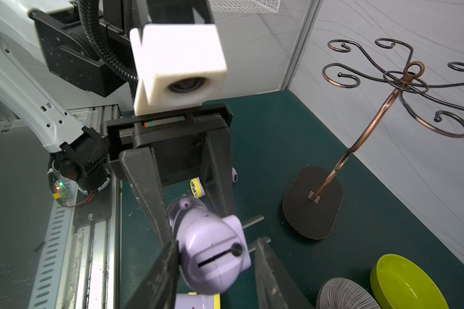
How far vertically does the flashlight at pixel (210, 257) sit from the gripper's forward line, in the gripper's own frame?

0.5 cm down.

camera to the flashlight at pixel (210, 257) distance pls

Approximately 9.7 cm.

